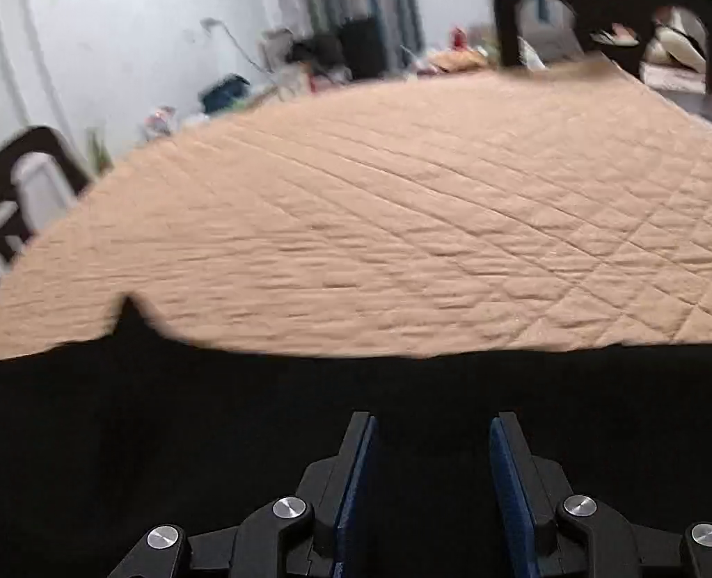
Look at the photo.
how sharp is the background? Blurry, with little fine detail.
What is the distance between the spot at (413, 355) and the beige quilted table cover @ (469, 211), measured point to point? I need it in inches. 5.1 inches
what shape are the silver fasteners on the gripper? They're round, like flat discs.
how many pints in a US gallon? There are 8 US pints in a US gallon.
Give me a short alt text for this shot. A gripper with two open jaws in front of a black surface, with a quilted cover and a cluttered room beyond.
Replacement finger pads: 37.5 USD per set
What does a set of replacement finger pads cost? A set costs 37.5 USD.
